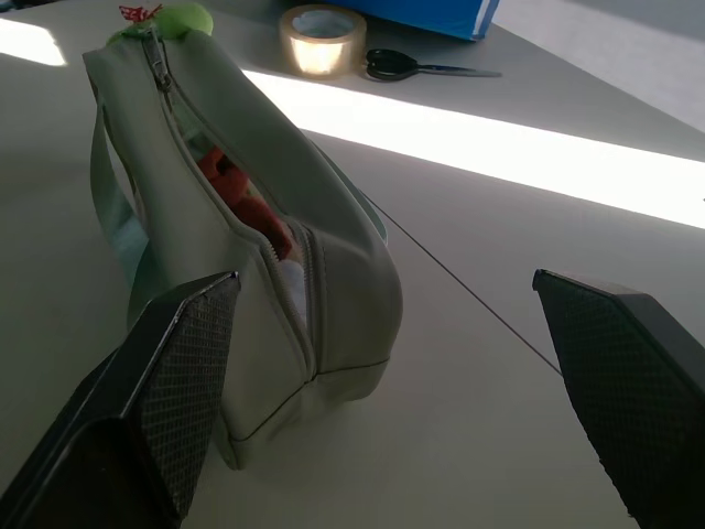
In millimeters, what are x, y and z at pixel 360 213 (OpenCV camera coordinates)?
(6, -22, 187)

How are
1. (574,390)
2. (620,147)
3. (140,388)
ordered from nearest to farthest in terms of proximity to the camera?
(140,388) < (574,390) < (620,147)

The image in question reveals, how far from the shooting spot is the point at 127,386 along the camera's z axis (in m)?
0.059

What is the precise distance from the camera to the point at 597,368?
0.077 meters

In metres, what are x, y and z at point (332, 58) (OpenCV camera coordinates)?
(-0.016, -0.223, 0.471)

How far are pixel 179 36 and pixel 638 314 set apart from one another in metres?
0.271

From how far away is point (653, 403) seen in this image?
0.209ft

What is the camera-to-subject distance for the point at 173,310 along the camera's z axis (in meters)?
0.072

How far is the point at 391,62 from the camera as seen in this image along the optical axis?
1.665ft

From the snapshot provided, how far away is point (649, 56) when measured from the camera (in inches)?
23.55

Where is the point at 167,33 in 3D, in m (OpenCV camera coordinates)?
(-0.104, -0.134, 0.249)

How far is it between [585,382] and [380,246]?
10.6cm

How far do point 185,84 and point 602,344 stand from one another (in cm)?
23.5

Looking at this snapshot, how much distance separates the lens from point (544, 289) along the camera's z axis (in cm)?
9.9

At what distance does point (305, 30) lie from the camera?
1.624 ft

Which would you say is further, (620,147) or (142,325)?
(620,147)

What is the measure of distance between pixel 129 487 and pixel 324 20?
0.534m

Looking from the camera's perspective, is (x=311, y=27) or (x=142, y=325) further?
(x=311, y=27)

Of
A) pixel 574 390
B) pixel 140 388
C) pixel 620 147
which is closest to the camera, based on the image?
pixel 140 388

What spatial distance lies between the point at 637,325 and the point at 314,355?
120 mm

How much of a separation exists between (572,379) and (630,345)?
0.020 meters

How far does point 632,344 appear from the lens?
68 mm
